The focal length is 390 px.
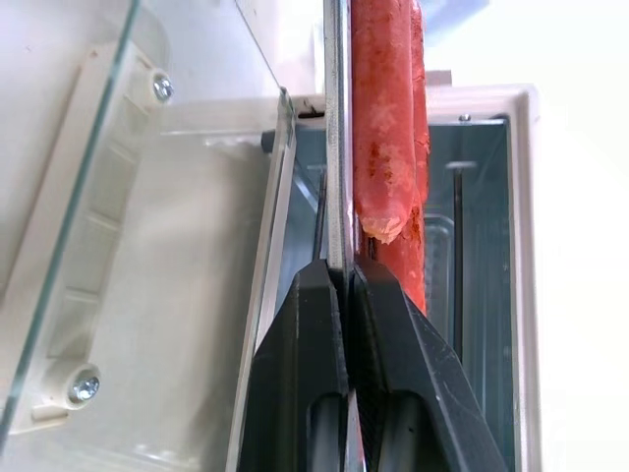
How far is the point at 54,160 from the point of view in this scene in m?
0.165

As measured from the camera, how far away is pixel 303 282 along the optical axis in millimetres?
79

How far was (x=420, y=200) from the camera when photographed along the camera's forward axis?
4.27 inches

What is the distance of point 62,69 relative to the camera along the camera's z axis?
171 mm

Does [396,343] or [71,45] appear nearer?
[396,343]

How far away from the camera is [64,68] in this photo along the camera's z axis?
0.172 metres

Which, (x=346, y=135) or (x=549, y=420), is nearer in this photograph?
(x=346, y=135)

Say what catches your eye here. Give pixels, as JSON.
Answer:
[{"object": "door", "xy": [147, 256]}]

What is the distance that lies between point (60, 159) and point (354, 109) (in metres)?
0.137

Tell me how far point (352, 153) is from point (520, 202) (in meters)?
0.176

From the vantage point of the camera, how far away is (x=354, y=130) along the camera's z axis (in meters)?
0.099

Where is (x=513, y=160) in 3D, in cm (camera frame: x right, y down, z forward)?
(12.5, -4.6, 23.6)

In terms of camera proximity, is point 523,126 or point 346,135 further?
point 523,126

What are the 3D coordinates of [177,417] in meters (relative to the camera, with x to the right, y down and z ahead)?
(-0.089, 0.123, 0.259)

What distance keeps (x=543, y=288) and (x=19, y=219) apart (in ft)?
0.844

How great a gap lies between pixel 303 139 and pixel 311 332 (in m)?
0.243

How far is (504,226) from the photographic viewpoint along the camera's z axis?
0.787 ft

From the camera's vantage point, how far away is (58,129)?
168mm
